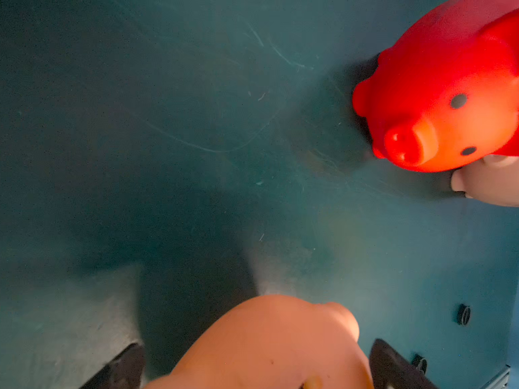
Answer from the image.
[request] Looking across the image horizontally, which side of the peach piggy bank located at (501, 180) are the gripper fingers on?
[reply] left
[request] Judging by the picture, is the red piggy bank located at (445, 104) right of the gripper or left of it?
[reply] right
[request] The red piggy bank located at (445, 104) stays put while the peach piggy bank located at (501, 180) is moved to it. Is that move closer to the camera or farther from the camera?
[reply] closer
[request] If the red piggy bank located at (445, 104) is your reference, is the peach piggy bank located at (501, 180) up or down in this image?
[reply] down
